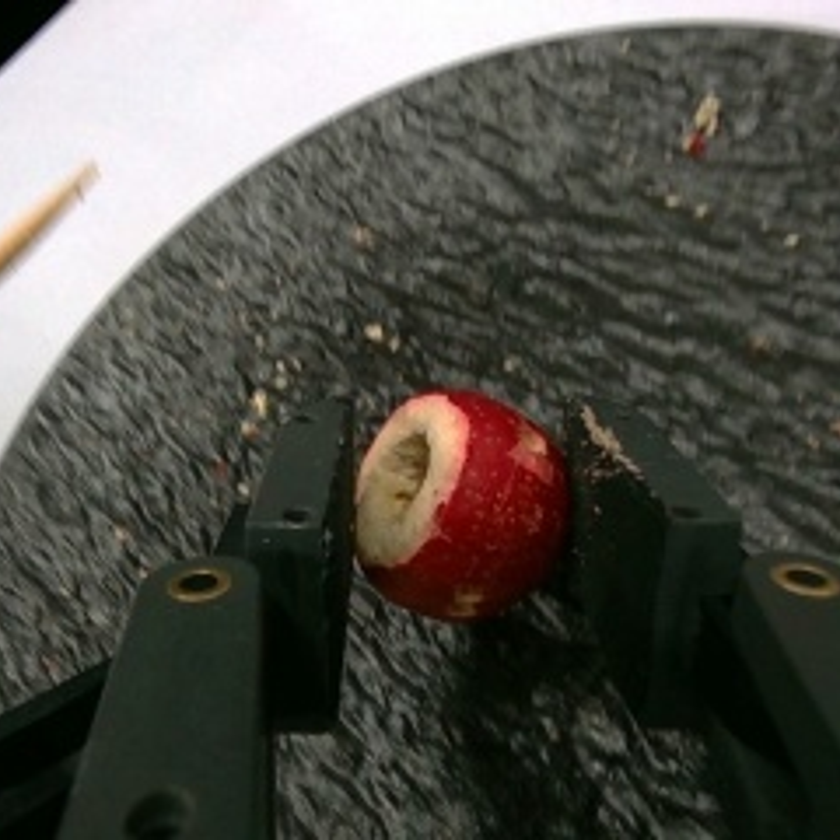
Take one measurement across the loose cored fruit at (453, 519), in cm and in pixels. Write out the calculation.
Real size ≈ 2.8 cm
Edges: (410, 606), (510, 406)
Apparent size = sqrt((510 - 410)^2 + (606 - 406)^2) = 224 px
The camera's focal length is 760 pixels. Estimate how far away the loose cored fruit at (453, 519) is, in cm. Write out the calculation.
Depth = focal length * real size / apparent size = 760 * 2.8 / 224 = 9.5 cm
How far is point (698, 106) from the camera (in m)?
0.15
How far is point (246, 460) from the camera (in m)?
0.16
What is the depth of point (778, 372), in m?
0.12
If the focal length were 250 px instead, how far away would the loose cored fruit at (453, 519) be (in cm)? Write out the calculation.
Depth = focal length * real size / apparent size = 250 * 2.8 / 224 = 3.1 cm
